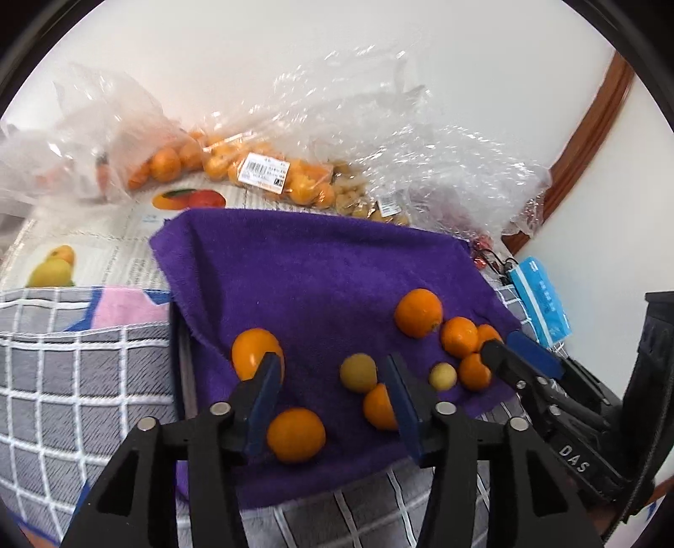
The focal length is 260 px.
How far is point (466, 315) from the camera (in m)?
0.283
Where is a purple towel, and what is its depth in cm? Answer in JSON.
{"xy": [320, 270], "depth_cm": 23.6}
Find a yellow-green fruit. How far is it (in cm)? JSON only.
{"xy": [358, 372], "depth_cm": 16.7}
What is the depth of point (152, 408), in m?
0.117
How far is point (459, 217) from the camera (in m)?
0.327
